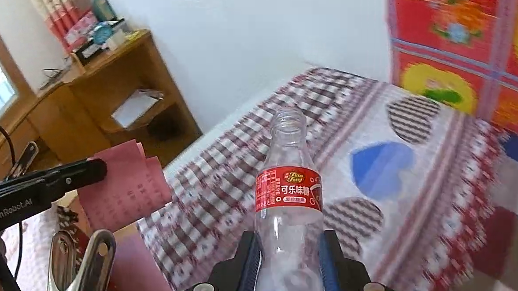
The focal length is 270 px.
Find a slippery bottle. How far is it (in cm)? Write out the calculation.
Pixel: (289, 190)
Opposite edges: (255, 207), (321, 207)
Size in pixels = 321 - 255 = 66 px
True size ≈ 3.0 cm
Distance from the camera = focal length · true size / size in pixels = 270 · 3.0 / 66 = 12.3 cm
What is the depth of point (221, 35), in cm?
61.4
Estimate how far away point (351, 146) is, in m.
0.329
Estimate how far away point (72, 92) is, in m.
1.068
